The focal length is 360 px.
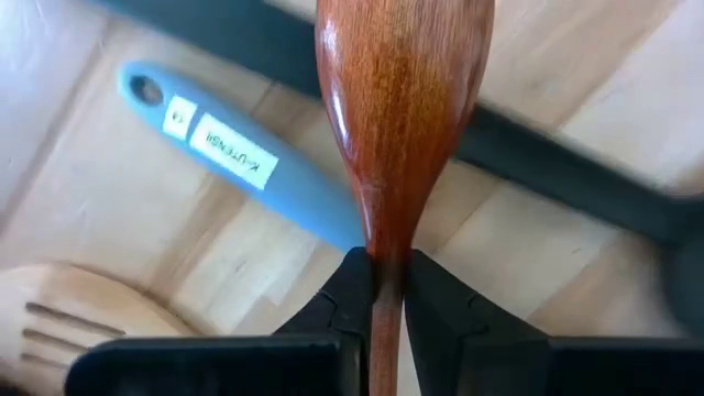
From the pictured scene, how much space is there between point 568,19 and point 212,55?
116 millimetres

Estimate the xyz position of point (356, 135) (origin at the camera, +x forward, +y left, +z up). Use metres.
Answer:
(0.083, 0.000, 0.015)

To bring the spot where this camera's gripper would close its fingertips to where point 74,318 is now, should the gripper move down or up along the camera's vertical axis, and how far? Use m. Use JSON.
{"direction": "down", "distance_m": 0.028}

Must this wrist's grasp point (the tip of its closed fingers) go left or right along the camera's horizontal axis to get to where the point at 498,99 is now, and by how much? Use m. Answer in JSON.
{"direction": "right", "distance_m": 0.038}

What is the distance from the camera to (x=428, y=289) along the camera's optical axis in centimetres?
7.8

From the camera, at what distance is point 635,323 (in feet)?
0.446

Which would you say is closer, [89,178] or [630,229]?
[630,229]

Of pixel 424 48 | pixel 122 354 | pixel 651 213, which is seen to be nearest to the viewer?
pixel 122 354

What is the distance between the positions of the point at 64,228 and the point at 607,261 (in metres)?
0.207

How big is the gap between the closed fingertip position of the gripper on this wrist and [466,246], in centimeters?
3.8

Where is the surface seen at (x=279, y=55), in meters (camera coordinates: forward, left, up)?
(0.102, 0.022, 0.042)

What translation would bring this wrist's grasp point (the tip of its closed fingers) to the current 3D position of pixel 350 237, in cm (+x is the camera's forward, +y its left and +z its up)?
(0.8, 1.2, 0.7)

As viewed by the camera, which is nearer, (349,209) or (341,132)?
(341,132)

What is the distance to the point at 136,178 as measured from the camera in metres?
0.130

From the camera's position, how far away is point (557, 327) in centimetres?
13.8

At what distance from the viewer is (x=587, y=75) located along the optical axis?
0.116 meters

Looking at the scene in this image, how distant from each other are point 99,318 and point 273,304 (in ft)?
0.229

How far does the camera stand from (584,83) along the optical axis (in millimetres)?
116

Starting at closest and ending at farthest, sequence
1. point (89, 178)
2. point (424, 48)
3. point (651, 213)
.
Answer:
point (424, 48), point (651, 213), point (89, 178)

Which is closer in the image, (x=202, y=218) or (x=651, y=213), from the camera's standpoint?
(x=651, y=213)

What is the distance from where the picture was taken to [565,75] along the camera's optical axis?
116 mm

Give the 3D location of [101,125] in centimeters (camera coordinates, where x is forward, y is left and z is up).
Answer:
(12.6, 9.0, 2.7)

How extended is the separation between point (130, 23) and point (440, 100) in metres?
0.105

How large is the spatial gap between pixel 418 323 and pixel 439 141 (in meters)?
0.043

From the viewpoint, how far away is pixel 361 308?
0.068 m

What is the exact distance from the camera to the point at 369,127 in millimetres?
81

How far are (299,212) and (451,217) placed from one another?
0.054 m
